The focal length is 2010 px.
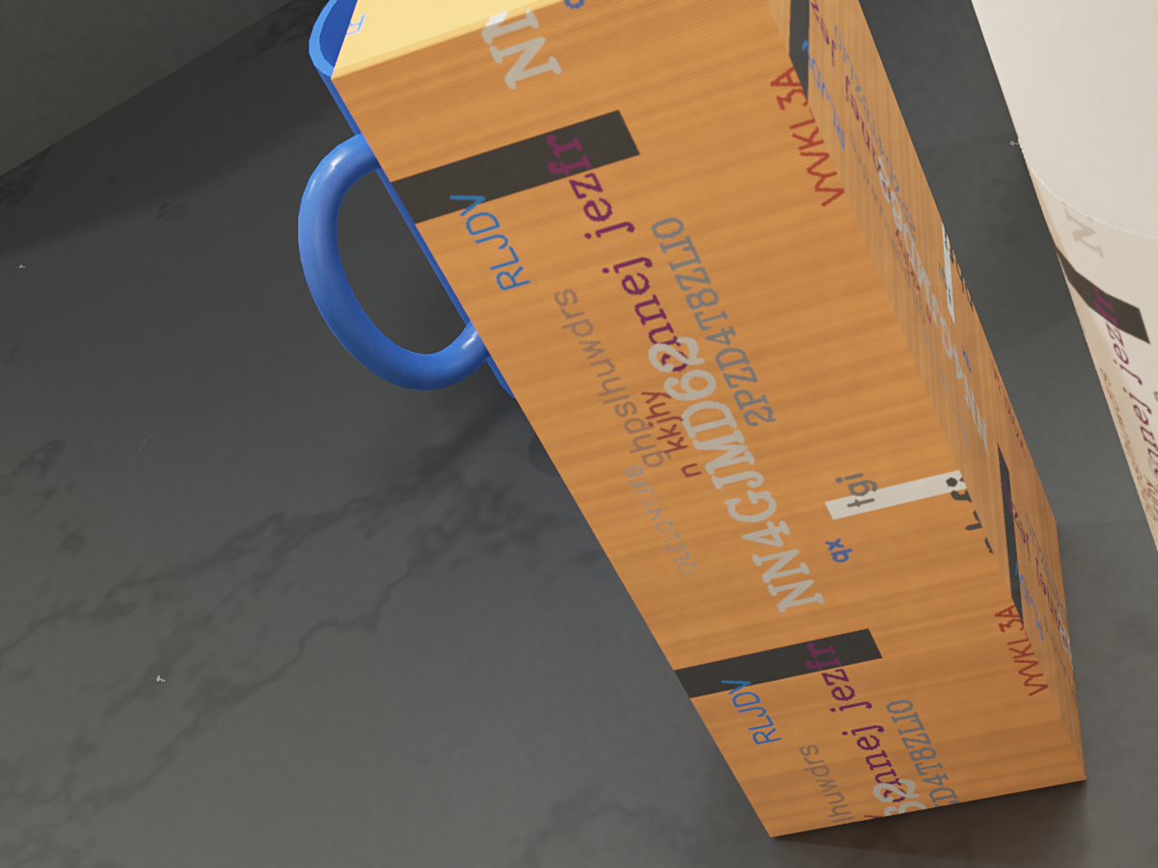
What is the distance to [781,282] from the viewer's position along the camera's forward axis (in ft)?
1.062

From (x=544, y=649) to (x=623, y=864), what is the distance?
75 mm

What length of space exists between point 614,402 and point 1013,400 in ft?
0.579

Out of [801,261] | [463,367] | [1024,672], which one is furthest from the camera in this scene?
[463,367]

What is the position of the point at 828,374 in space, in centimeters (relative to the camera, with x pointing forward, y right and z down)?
(33.6, 4.2, -1.0)

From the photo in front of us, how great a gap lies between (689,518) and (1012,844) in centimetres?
9.9

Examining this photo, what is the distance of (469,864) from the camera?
451mm

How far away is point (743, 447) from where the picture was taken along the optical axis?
34.8 cm

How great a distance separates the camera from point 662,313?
33.0cm

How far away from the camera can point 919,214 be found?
37.6cm

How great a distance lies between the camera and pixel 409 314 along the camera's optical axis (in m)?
0.633

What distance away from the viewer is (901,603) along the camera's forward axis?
37.0 cm

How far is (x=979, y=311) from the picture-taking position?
0.519 metres

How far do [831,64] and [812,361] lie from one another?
0.160 ft

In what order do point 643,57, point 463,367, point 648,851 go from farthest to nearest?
point 463,367, point 648,851, point 643,57

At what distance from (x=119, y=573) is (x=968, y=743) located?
0.292 m

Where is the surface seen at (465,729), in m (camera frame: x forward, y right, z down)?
(0.484, -0.027, 0.071)

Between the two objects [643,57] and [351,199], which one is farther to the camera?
[351,199]

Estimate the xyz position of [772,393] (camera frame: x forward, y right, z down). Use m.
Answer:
(0.339, 0.033, -0.007)

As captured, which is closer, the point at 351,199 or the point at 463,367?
the point at 463,367

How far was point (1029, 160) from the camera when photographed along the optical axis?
28.8cm

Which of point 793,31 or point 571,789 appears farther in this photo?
point 571,789

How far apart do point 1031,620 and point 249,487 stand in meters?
0.285
